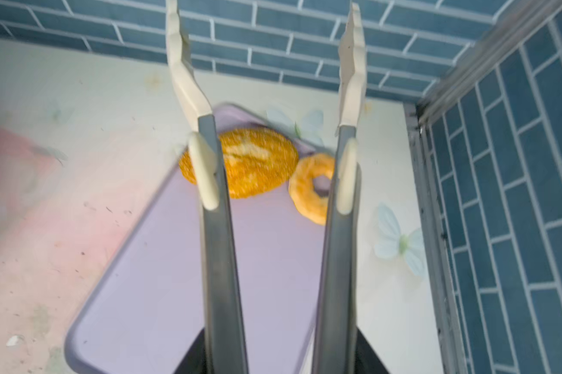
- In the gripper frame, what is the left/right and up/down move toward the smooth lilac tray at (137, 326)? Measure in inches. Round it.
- Left by 7 inches, then down by 9 inches.
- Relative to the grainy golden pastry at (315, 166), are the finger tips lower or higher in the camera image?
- Lower.
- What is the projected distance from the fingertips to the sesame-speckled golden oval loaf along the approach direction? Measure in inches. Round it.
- ~12 inches.
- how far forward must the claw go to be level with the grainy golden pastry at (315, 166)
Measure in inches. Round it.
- ~13 inches.
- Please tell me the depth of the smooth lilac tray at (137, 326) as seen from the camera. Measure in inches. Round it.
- ~14 inches.
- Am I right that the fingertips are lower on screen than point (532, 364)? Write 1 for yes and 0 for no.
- 0.
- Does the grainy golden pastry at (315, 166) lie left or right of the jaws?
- Right.
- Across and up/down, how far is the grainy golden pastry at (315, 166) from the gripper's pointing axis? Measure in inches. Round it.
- Right by 3 inches, then down by 4 inches.
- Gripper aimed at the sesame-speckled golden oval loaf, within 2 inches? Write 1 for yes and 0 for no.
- 0
